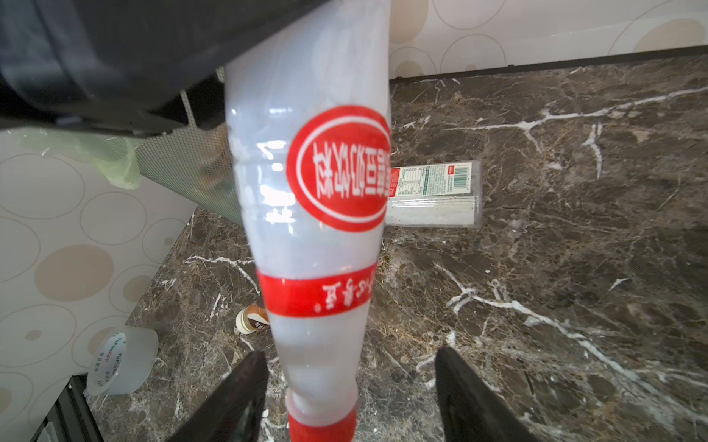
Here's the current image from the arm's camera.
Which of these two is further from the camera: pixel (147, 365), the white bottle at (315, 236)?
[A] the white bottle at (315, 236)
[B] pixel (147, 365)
B
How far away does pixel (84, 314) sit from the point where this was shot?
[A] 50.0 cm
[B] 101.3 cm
A
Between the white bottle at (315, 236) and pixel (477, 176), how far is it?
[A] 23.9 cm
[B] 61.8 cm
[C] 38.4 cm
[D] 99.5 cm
A
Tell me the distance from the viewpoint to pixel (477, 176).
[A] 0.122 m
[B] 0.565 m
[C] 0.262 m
C
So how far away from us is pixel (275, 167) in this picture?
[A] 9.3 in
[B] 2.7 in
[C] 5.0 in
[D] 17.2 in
B
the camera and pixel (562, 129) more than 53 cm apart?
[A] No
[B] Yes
A
